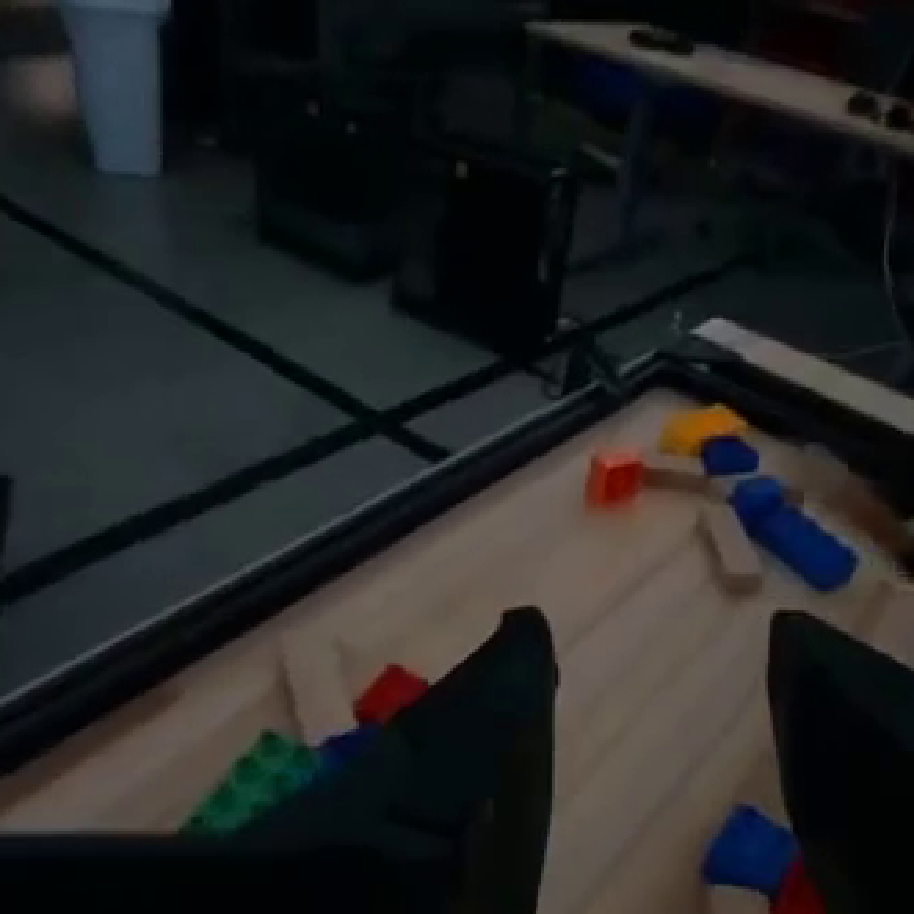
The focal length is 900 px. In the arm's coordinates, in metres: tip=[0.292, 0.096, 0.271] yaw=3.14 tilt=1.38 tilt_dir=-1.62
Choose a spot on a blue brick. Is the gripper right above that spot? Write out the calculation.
Blue brick: pixel (752, 854)
Spot straight below the gripper: below the image
Error right in the image: about 0.113 m
Error up in the image: about 0.170 m
Image right, in the arm's axes = (cos(yaw), sin(yaw)) = (cos(3.14), sin(3.14)) = (-1.000, 0.002)
Image up, in the arm's axes = (-sin(yaw), cos(yaw)) = (-0.002, -1.000)
Move = error right * image right + error up * image up = 0.113 * (-1.000, 0.002) + 0.170 * (-0.002, -1.000) = (-0.113, -0.170) m
Goal = tip + move = (0.292, 0.096) + (-0.113, -0.170) = (0.179, -0.074) m
Length of the move = sqrt((-0.113)^2 + (-0.170)^2) = 0.204 m
Lined up (within 0.02 m)? 0.204 >= 0.02, so no
